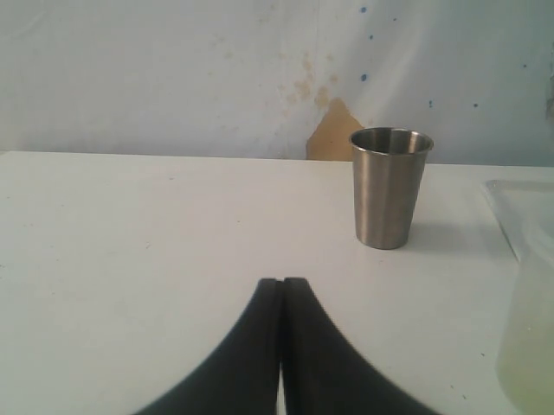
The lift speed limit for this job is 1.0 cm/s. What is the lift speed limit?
1.0 cm/s
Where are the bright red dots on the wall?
The dots are blue, not red.
Looking at this photo, what's the depth of the tabletop at [130, 226]? Report lengths in inches. Reply in plain English.
Somewhere near 20.7 inches.
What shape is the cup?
It is round and tapers toward its base.
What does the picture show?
A shiny metal cup stands on a white table near a stained wall, with a translucent container at the right edge and a dark gripper at the bottom.
